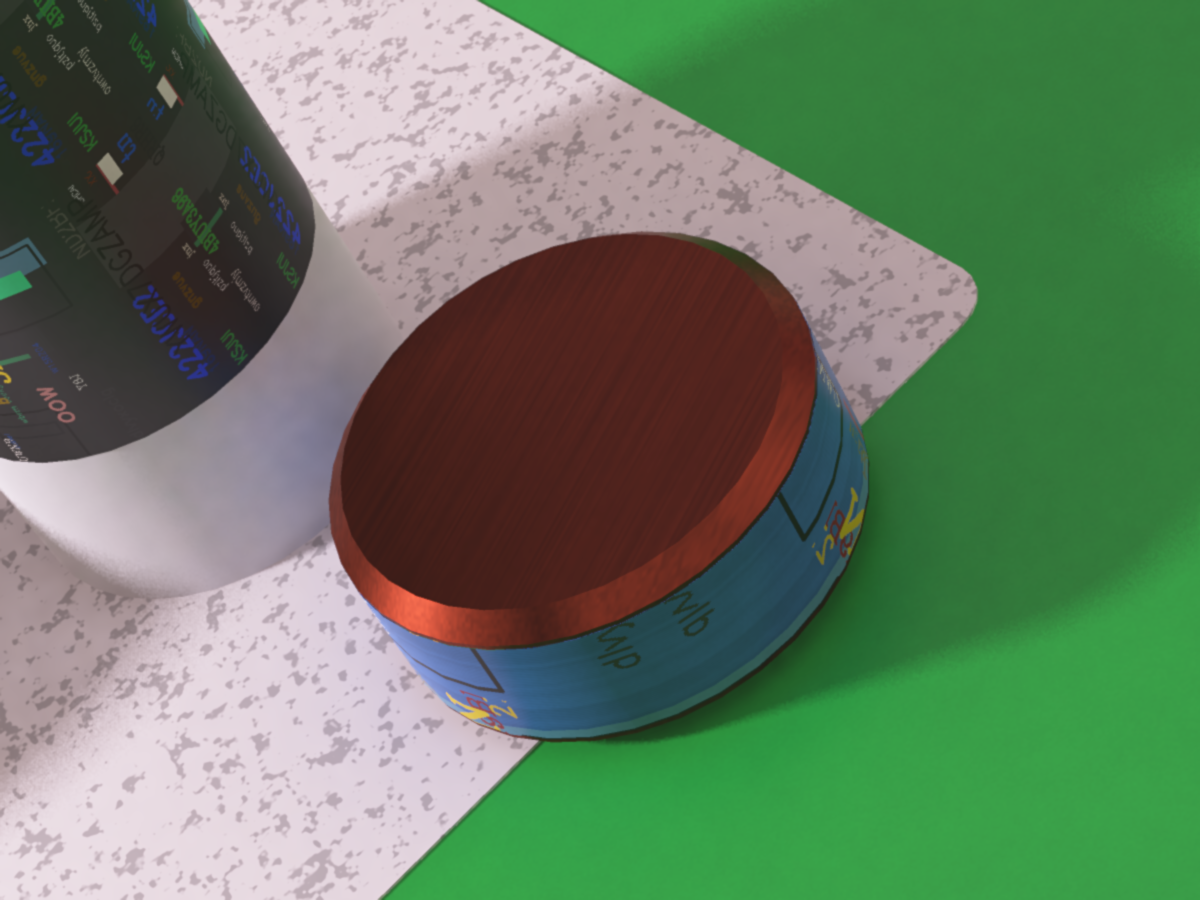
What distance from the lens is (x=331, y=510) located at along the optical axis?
1.870 ft

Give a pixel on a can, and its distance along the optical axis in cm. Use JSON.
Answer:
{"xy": [601, 486], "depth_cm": 54.5}

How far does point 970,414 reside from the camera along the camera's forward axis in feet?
1.883

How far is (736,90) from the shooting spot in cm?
64.6

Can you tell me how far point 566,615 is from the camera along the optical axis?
0.533 m

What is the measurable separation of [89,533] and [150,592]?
1.8 centimetres

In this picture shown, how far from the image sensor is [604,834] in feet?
1.798

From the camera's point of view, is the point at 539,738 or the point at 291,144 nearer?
the point at 539,738

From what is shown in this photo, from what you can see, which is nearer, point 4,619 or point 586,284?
point 586,284

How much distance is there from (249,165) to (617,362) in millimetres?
73

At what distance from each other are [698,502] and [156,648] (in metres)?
0.123

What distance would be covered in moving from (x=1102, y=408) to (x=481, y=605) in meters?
0.107

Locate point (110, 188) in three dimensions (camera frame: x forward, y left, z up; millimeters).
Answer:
(555, 78, 42)

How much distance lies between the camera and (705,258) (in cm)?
56.9

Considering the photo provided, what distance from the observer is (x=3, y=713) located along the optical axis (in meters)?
0.616

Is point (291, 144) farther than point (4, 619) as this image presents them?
Yes

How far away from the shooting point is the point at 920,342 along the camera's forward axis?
1.928 feet

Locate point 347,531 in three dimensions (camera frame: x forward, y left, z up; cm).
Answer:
(56.1, 4.1, -1.3)
